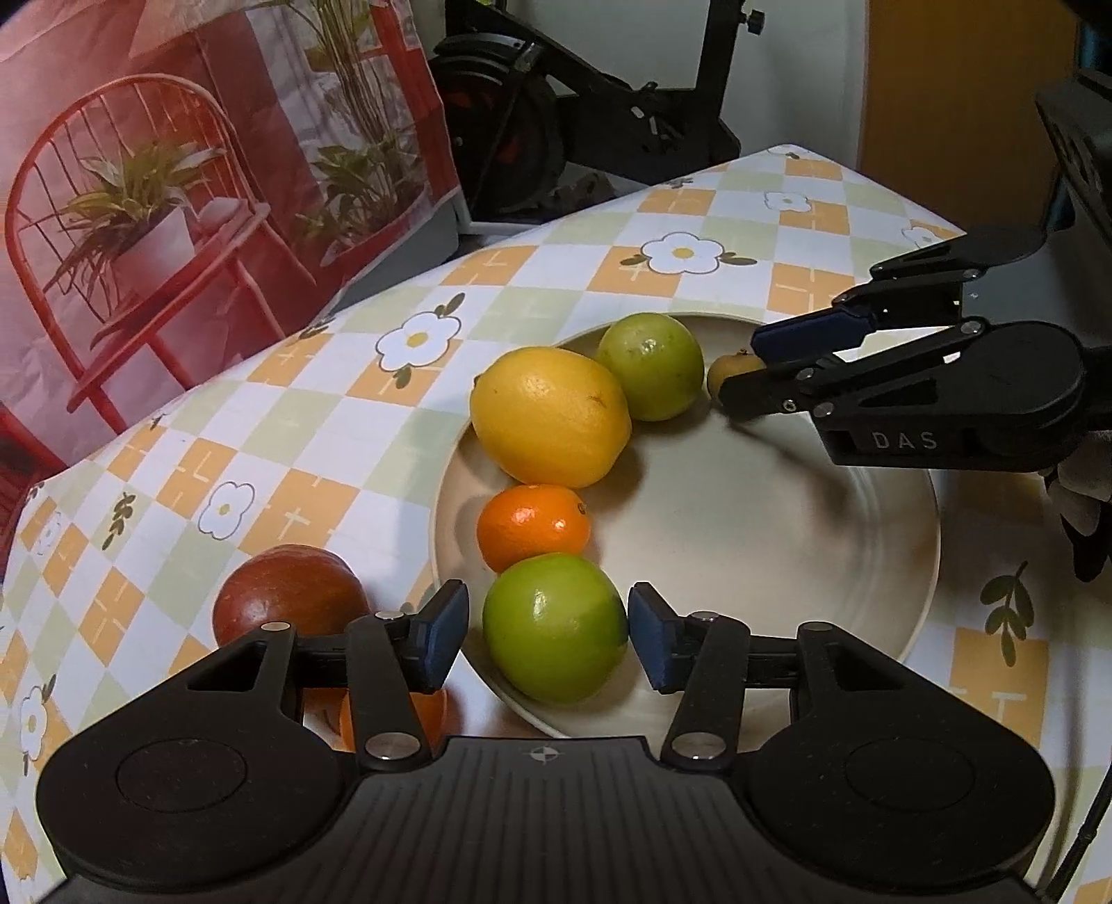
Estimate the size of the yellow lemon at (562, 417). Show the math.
Real size ≈ 6.1 cm
Edges: (470, 409), (630, 424)
Apparent size = √((630 − 470)² + (424 − 409)²) = 161 px
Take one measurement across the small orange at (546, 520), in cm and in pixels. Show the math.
Real size ≈ 4.0 cm
Edges: (477, 537), (586, 511)
Apparent size = √((586 − 477)² + (537 − 511)²) = 112 px
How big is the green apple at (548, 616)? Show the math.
Real size ≈ 4.4 cm
Edges: (511, 567), (601, 686)
Apparent size = √((601 − 511)² + (686 − 567)²) = 149 px
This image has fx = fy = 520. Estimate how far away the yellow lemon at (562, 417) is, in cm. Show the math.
Distance from the camera = focal length × real size / apparent size = 520 × 6.1 / 161 = 19.7 cm
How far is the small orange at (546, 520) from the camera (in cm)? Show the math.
Distance from the camera = focal length × real size / apparent size = 520 × 4.0 / 112 = 18.6 cm
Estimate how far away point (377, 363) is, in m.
0.307
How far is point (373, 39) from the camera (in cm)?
72.0
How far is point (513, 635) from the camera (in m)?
0.138
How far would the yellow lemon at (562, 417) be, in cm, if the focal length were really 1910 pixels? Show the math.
Distance from the camera = focal length × real size / apparent size = 1910 × 6.1 / 161 = 72.4 cm
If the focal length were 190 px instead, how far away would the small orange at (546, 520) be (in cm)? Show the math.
Distance from the camera = focal length × real size / apparent size = 190 × 4.0 / 112 = 6.8 cm
